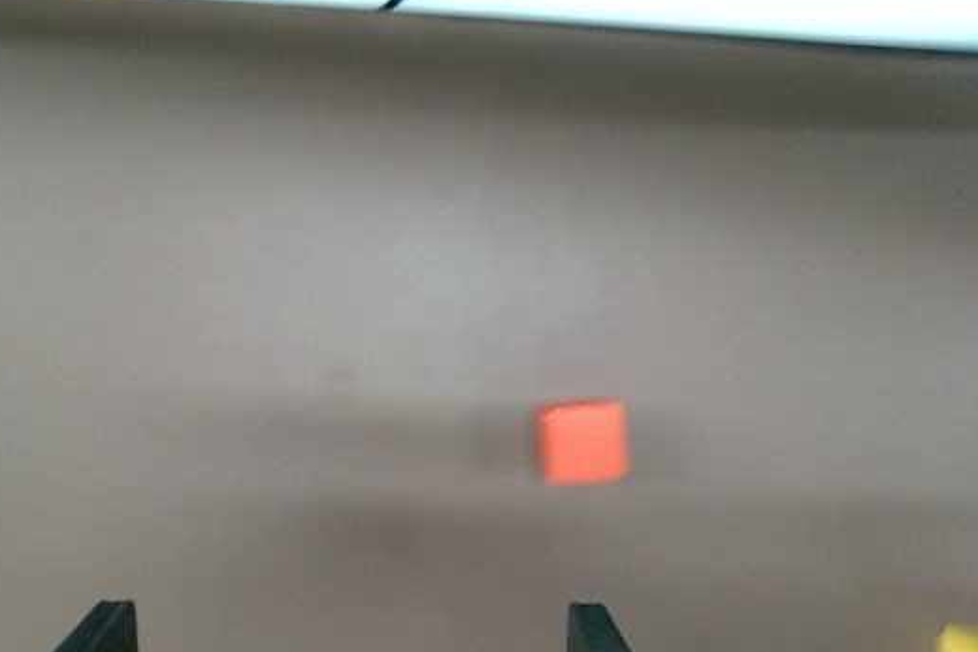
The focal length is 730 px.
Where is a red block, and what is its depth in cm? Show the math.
Pixel: (579, 434)
Edges: (540, 445), (626, 439)
Size in the image = √((626 - 540)² + (445 - 439)²) = 86 px
Physical size ≈ 5.7 cm
Depth = focal length · physical size / size in the image = 730 · 5.7 / 86 = 48.4 cm
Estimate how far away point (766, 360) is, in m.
0.521
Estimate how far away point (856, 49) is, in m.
0.508
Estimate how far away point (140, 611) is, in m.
0.549
